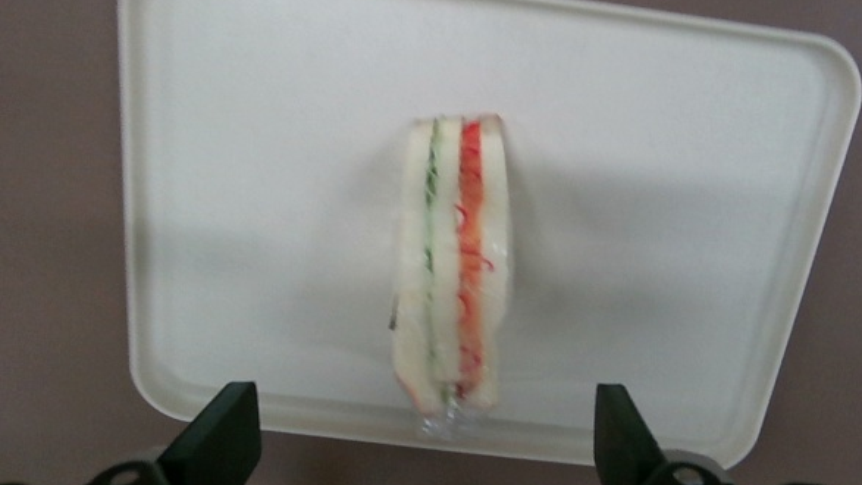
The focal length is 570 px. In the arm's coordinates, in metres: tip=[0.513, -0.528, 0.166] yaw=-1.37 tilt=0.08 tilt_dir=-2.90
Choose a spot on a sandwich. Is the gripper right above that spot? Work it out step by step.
Sandwich: pixel (454, 266)
Where the gripper would land: (444, 277)
Offset right in the picture ~ 0.005 m
Offset up in the picture ~ 0.003 m
Picture right, in the arm's axes = (cos(yaw), sin(yaw)) = (cos(-1.37), sin(-1.37)) = (0.199, -0.980)
Picture up, in the arm's axes = (-sin(yaw), cos(yaw)) = (0.980, 0.199)
Move = offset right * picture right + offset up * picture up = 0.005 * (0.199, -0.980) + 0.003 * (0.980, 0.199) = (0.004, -0.004) m
New position = tip + move = (0.513, -0.528) + (0.004, -0.004) = (0.517, -0.532) m
Length of the move = sqrt(0.004**2 + (-0.004)**2) = 0.006 m
Lined up (within 0.02 m)? 0.006 < 0.02, so yes
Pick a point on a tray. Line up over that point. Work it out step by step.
Tray: pixel (266, 141)
Where the gripper would land: (444, 277)
Offset right in the picture ~ -0.097 m
Offset up in the picture ~ 0.052 m
Picture right, in the arm's axes = (cos(yaw), sin(yaw)) = (cos(-1.37), sin(-1.37)) = (0.199, -0.980)
Picture up, in the arm's axes = (-sin(yaw), cos(yaw)) = (0.980, 0.199)
Move = offset right * picture right + offset up * picture up = -0.097 * (0.199, -0.980) + 0.052 * (0.980, 0.199) = (0.032, 0.105) m
New position = tip + move = (0.513, -0.528) + (0.032, 0.105) = (0.545, -0.423) m
Length of the move = sqrt(0.032**2 + 0.105**2) = 0.110 m
Lined up before moving (within 0.02 m)? 0.110 >= 0.02, so no
